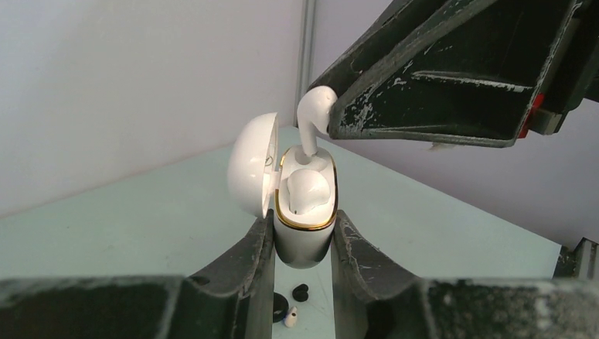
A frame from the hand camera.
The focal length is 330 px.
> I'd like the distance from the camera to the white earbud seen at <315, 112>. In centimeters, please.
12.2 centimeters
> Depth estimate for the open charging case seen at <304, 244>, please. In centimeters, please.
11.4 centimeters
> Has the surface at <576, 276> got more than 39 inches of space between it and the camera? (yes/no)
no
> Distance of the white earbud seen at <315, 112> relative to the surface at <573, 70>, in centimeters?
10.1 centimeters
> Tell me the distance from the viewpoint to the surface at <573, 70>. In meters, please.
0.123 meters
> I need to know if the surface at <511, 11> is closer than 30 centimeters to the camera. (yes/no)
yes
